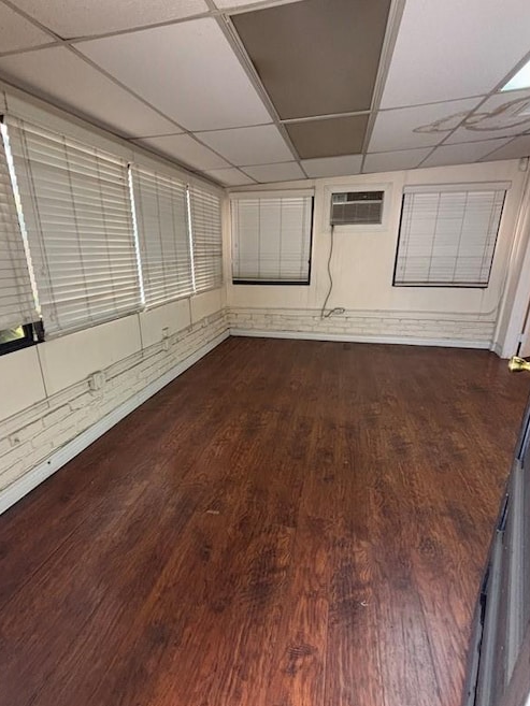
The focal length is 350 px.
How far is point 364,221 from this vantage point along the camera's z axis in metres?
5.07

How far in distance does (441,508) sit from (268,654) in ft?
4.23

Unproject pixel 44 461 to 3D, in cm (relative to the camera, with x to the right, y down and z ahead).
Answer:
(-145, 72, 221)

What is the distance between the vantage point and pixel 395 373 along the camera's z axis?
4.25m

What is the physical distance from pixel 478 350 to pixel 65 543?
17.4 ft

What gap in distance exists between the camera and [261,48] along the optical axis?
1711 mm

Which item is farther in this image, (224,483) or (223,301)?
(223,301)

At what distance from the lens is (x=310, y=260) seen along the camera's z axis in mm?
5341

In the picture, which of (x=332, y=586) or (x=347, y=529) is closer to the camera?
(x=332, y=586)

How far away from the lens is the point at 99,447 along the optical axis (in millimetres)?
2617

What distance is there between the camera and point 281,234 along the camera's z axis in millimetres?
5321

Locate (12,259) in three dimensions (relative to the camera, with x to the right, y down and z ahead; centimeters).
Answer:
(-145, -53, 197)

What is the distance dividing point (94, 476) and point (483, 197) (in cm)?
538

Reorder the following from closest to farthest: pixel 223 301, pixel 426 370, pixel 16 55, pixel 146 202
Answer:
pixel 16 55, pixel 146 202, pixel 426 370, pixel 223 301

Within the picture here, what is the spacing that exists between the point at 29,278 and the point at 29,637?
1832 millimetres

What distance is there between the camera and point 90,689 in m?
1.11

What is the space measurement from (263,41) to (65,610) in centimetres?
261

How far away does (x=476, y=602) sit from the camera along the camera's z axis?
1.44 meters

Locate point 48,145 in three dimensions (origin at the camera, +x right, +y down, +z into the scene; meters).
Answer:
(-1.36, -1.29, 2.23)

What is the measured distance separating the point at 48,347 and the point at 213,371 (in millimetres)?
2202

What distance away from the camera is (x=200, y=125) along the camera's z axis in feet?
8.65

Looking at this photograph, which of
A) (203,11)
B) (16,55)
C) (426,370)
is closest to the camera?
(203,11)

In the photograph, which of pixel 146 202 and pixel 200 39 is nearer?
pixel 200 39
